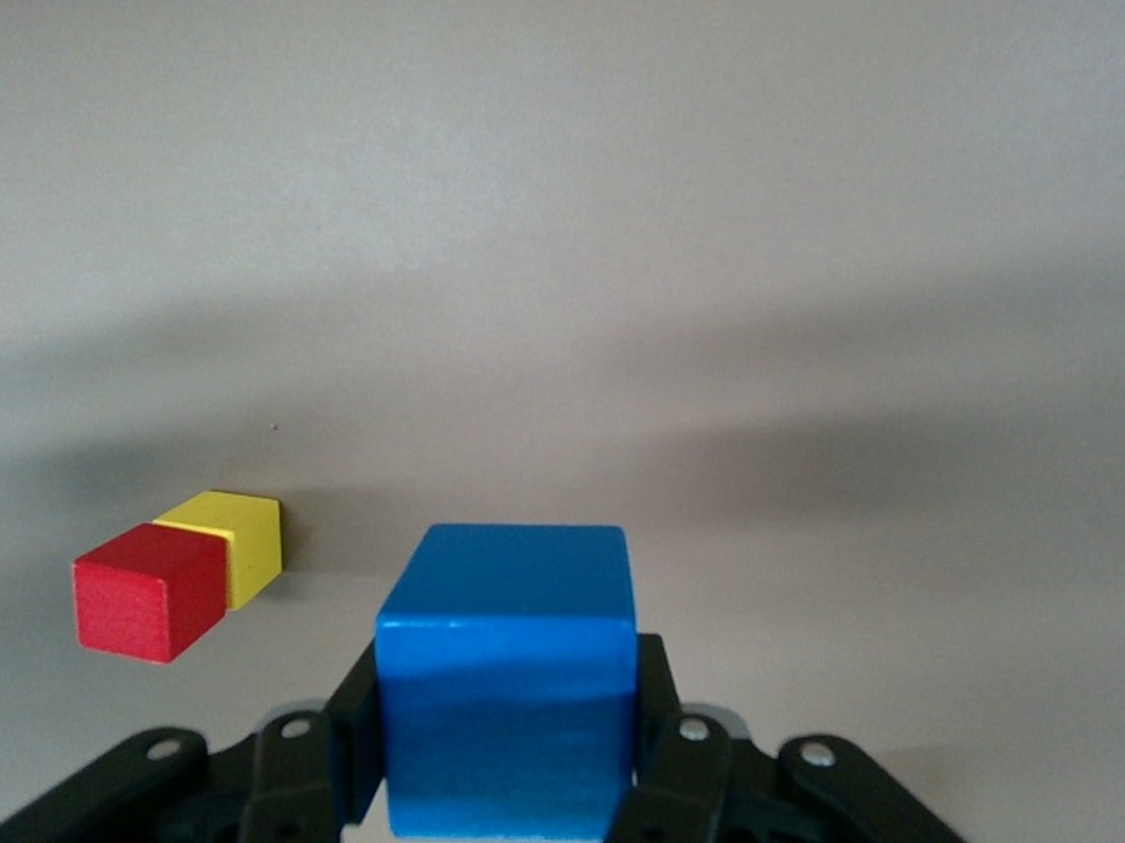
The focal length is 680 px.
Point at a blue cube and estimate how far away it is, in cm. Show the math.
Position in the image: (505, 627)
Edges: (380, 682), (635, 682)
Span in the image = 635 − 380 = 255 px
True span ≈ 4.8 cm
Distance = focal length × true span / span in the image = 680 × 4.8 / 255 = 12.8 cm
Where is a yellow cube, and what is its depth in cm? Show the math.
Position in the image: (243, 518)
Edges: (199, 493), (273, 578)
Span in the image = √((273 − 199)² + (578 − 493)²) = 113 px
True span ≈ 6.7 cm
Distance = focal length × true span / span in the image = 680 × 6.7 / 113 = 40.3 cm
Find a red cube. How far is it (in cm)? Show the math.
Position in the image: (150, 589)
Edges: (137, 657), (159, 525)
Span in the image = √((159 − 137)² + (657 − 525)²) = 134 px
True span ≈ 6.8 cm
Distance = focal length × true span / span in the image = 680 × 6.8 / 134 = 34.5 cm
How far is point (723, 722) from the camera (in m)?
0.118
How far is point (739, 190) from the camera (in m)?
0.334
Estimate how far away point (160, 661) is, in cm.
32.7
